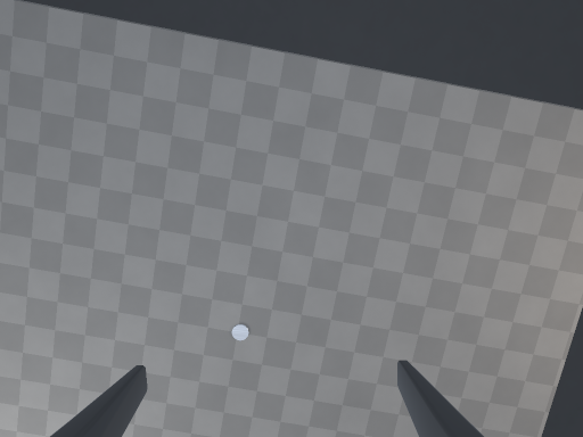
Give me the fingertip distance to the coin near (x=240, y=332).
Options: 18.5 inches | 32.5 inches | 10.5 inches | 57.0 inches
10.5 inches
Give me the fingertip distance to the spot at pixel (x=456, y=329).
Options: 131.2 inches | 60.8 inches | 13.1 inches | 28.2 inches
13.1 inches
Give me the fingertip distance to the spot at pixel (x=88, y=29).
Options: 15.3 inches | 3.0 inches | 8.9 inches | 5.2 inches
15.3 inches
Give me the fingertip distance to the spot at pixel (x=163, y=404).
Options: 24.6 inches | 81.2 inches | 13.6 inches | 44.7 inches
13.6 inches
